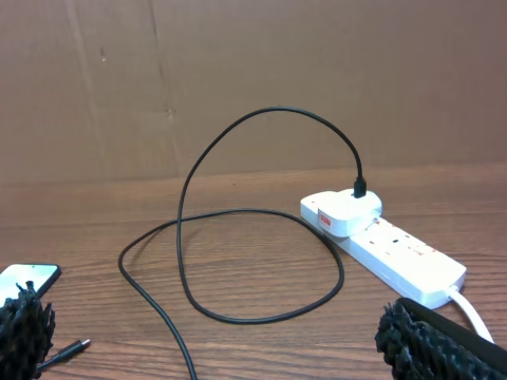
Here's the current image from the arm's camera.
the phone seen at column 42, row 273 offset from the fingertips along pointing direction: 25.5 centimeters
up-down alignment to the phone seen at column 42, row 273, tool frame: down: 19.1 centimeters
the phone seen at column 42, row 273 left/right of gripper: left
